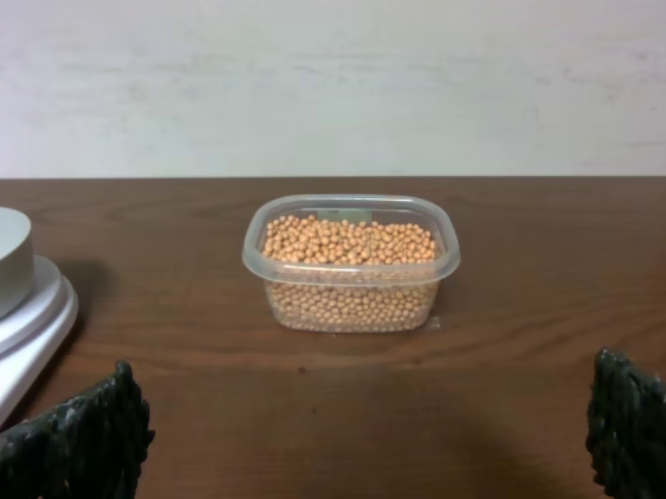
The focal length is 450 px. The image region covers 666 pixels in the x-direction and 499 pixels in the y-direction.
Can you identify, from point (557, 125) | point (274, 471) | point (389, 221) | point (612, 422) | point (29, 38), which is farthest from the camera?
point (557, 125)

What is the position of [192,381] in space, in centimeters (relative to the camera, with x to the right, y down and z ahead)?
(-9.6, 9.1, 31.3)

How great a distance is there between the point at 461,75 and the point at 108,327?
1.534ft

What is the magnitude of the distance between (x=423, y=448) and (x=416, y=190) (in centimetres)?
36.9

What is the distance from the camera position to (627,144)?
59.1 cm

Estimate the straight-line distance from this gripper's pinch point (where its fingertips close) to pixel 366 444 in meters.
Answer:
0.193

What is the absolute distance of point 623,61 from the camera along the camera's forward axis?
53.6 centimetres

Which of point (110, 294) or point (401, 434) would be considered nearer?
point (401, 434)

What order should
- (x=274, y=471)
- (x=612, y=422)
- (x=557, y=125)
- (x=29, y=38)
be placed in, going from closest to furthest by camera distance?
(x=612, y=422) < (x=274, y=471) < (x=29, y=38) < (x=557, y=125)

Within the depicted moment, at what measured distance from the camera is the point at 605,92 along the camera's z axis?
0.554 m

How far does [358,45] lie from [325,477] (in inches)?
17.96

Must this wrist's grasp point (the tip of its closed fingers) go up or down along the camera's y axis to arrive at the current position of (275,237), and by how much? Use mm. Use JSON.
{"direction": "up", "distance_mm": 44}

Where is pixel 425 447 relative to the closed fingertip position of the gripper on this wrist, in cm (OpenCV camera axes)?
(5.1, 8.4, 17.1)

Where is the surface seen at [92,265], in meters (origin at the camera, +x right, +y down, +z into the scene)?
(-0.225, 0.015, 0.433)

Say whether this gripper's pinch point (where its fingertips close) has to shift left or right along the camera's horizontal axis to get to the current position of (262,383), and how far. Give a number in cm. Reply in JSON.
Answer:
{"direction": "left", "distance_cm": 5.2}

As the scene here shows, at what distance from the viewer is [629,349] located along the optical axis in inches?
12.95

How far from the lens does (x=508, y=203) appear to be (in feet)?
1.778

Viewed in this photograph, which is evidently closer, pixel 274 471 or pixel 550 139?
pixel 274 471

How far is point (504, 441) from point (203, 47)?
1.635ft

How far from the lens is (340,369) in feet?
1.050

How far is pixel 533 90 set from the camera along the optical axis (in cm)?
55.3

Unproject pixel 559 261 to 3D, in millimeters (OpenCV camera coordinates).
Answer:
(225, 12, 434)

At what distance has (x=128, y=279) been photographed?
0.415 meters

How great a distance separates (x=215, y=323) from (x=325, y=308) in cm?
9.5

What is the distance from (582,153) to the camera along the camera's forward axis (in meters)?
0.596

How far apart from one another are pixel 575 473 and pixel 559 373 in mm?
79

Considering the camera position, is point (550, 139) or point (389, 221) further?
point (550, 139)
